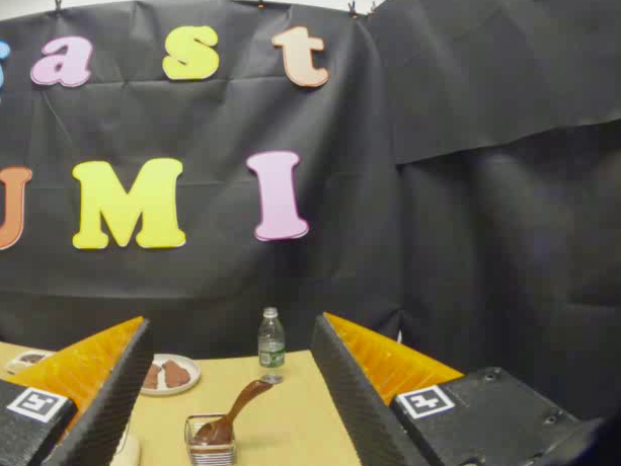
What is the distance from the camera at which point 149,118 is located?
903mm

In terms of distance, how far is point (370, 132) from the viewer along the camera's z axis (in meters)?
1.118

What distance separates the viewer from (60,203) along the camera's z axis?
77.4 cm

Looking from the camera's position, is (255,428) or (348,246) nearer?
(255,428)

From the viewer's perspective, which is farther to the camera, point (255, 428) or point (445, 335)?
point (445, 335)

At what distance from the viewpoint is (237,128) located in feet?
3.249

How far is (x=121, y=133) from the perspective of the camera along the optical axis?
2.846 feet

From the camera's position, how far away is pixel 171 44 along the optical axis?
917 millimetres

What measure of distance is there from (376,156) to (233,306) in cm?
74.4

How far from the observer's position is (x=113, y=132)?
85.7 centimetres

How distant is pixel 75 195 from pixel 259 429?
2.938ft

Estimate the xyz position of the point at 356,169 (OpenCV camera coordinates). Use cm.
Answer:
(16.3, -24.0, 109.9)

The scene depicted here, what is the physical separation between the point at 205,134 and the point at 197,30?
50.2 centimetres

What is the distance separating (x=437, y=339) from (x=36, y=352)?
1.237 m

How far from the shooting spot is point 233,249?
0.968 metres

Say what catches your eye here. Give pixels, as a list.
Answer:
- table (286, 452)
- holder (212, 454)

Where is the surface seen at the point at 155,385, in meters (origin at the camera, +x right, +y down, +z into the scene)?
(-0.343, 0.440, 0.654)
